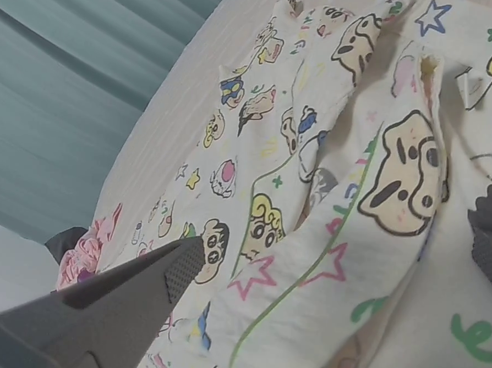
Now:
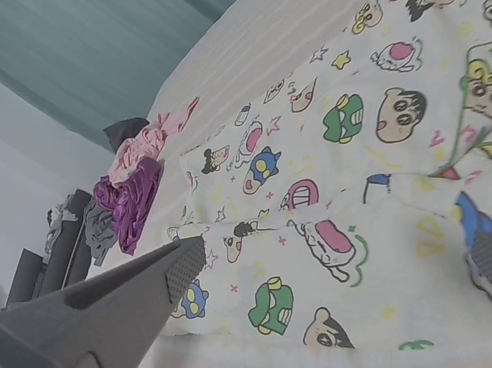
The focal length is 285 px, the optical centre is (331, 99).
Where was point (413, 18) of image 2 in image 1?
[238, 133]
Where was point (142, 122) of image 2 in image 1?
[80, 231]
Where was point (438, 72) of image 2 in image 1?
[240, 203]
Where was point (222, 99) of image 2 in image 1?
[133, 208]
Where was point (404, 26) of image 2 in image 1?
[234, 140]
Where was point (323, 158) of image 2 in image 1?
hidden
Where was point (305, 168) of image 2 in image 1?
hidden
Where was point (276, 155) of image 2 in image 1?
hidden
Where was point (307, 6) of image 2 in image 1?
[190, 107]
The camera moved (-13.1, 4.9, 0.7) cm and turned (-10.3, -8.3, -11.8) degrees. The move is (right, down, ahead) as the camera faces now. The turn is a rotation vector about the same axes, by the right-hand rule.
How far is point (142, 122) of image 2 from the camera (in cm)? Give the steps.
Match in image 1: (80, 231)
Lens distortion: too large to triangulate
Depth: about 83.7 cm
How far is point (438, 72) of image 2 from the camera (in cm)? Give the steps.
Match in image 1: (240, 203)
Lens distortion: too large to triangulate
Depth: about 21.2 cm
